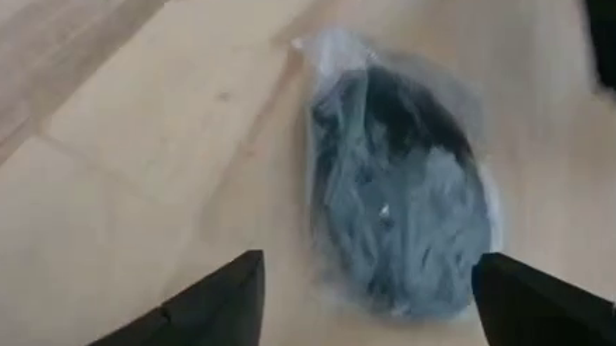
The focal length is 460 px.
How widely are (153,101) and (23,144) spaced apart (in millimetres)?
35

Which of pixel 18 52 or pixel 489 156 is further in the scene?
pixel 489 156

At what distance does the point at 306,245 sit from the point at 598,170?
18.3cm

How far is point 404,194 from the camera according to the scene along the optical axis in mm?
151

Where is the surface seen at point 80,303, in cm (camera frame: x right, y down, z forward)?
(-5.2, 3.0, 10.6)

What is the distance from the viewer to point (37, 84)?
0.403 feet

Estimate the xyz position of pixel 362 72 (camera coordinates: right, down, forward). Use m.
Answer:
(0.020, -0.036, 0.168)

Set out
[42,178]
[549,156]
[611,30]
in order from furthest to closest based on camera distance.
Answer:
[549,156]
[611,30]
[42,178]

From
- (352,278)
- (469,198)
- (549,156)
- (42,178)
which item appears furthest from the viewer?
(549,156)

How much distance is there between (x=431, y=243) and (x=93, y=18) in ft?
0.405

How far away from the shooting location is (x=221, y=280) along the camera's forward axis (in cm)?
8.8

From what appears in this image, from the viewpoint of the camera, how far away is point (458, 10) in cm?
23.8

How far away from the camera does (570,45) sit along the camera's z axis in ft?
0.932

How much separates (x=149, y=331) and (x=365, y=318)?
3.23 inches

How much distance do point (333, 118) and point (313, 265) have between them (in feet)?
0.161

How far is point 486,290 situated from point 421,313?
0.161 feet

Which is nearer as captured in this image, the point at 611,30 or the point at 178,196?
the point at 178,196

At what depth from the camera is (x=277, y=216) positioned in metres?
0.137

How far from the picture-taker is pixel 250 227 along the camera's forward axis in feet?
0.434

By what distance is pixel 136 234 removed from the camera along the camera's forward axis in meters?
0.118

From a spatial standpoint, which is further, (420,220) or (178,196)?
(420,220)

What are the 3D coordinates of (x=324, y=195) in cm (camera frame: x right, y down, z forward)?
(0.5, 0.7, 14.3)

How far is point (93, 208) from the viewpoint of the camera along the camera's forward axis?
0.379 ft
